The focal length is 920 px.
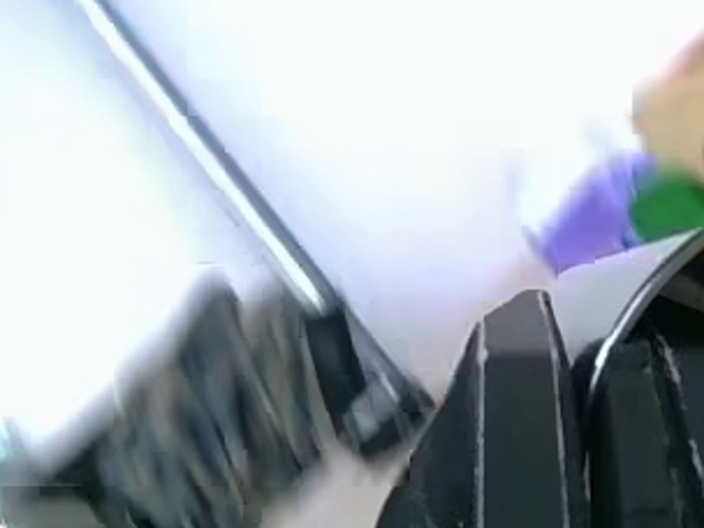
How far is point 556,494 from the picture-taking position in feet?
0.20

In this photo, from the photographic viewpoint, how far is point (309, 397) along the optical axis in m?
1.15

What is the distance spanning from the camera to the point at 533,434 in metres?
0.07

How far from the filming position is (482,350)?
7.6cm

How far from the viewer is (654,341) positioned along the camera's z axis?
0.08 m

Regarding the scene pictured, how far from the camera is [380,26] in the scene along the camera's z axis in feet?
3.14

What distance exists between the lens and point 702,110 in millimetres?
405

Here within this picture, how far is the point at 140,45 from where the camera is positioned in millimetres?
1238

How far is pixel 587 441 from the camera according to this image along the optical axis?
7.2cm
